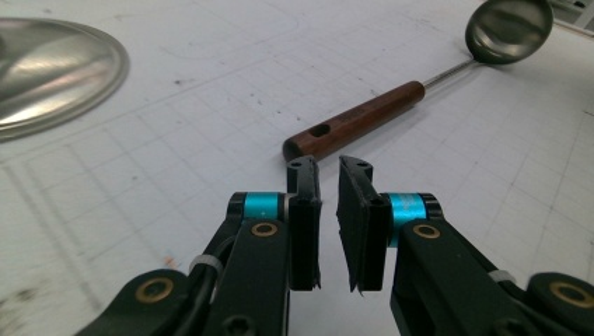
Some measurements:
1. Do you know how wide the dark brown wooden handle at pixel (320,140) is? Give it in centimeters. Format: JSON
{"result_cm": 1.8}
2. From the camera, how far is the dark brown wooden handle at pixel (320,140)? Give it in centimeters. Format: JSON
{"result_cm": 17.2}
